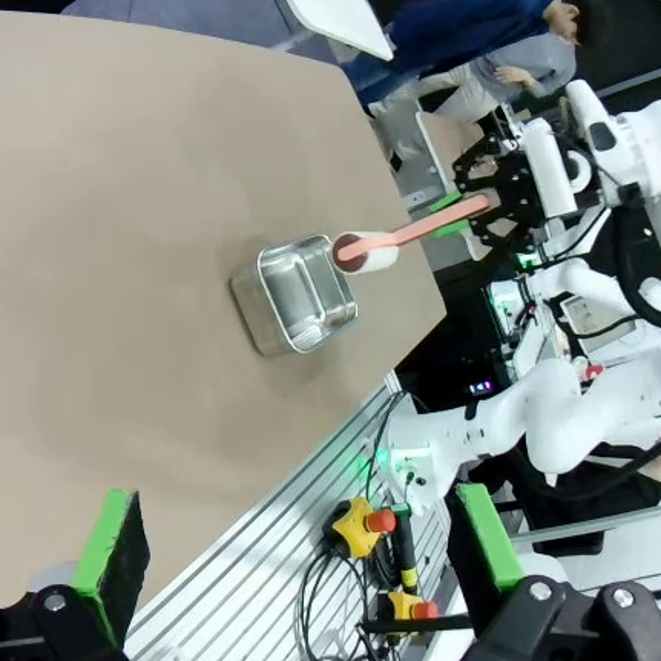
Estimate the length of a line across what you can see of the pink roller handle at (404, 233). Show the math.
Real size: about 17.3 cm
Opposite edges: (338, 259), (490, 200)
Size in pixels = sqrt((490 - 338)^2 + (259 - 200)^2) = 163 px
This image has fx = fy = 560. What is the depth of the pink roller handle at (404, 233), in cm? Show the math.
Distance from the camera = focal length * real size / size in pixels = 560 * 17.3 / 163 = 59.4 cm
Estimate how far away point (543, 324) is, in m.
2.538
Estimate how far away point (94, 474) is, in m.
0.439
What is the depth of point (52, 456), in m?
0.413
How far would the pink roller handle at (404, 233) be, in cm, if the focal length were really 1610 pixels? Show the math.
Distance from the camera = focal length * real size / size in pixels = 1610 * 17.3 / 163 = 170.9 cm
